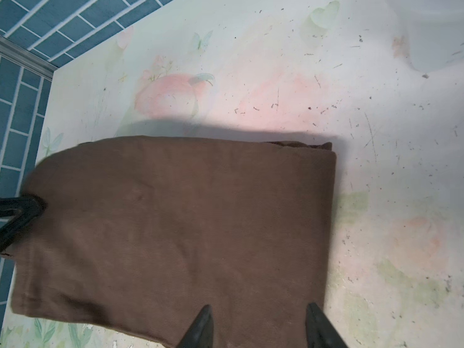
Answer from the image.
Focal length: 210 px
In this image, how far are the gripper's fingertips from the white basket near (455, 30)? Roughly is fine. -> About 0.28 m.
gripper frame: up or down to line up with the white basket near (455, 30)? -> Up.
